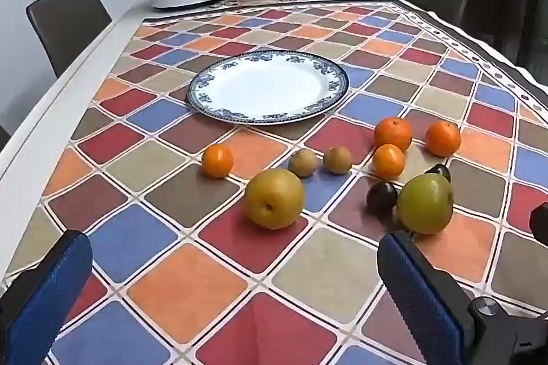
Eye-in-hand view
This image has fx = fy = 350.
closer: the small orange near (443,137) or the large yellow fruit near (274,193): The large yellow fruit.
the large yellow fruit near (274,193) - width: 1.8 inches.
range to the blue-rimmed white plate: 19.0 inches.
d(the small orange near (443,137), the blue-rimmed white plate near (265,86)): 10.0 inches.
